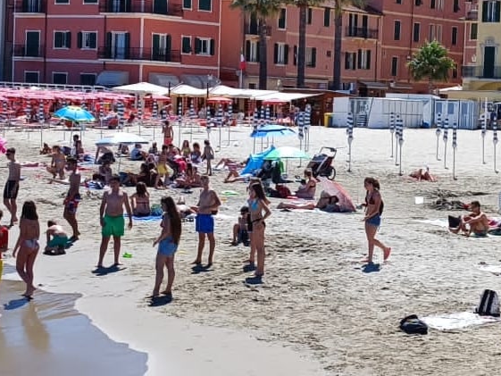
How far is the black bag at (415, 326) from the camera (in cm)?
1336.7
